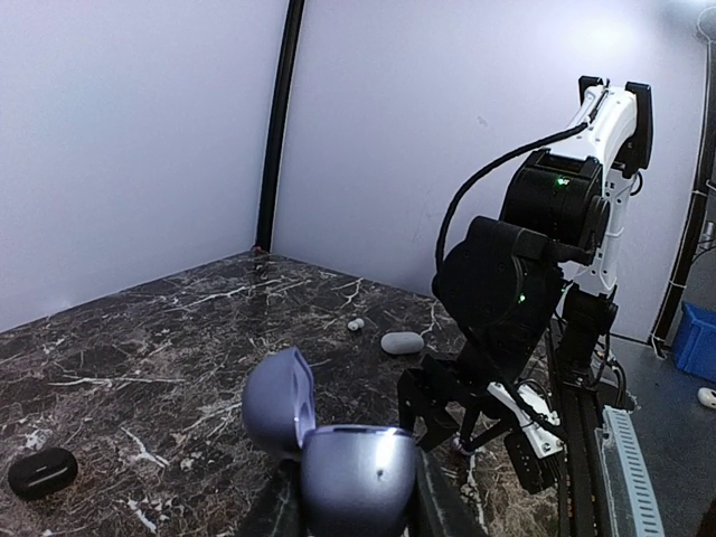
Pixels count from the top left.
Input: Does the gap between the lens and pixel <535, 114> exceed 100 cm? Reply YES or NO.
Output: NO
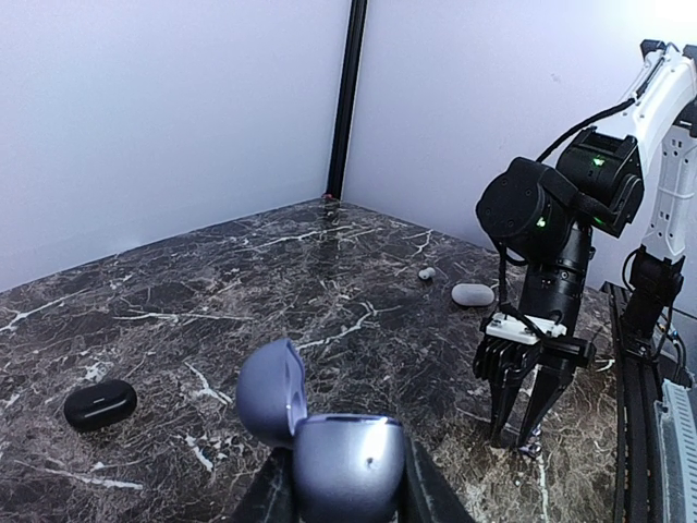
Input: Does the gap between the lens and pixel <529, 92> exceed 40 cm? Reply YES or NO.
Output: YES
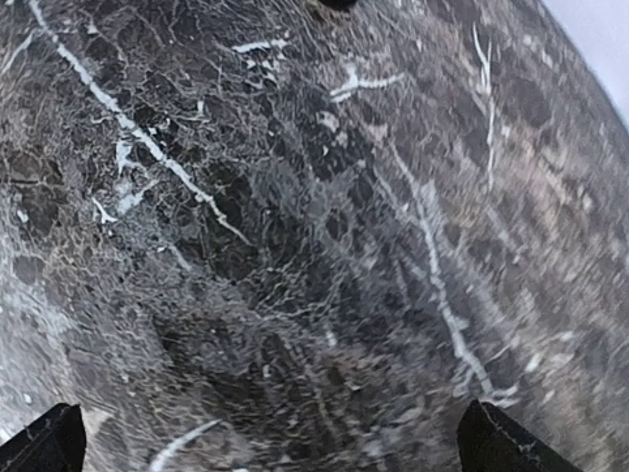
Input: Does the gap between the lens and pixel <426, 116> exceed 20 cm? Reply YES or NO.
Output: YES
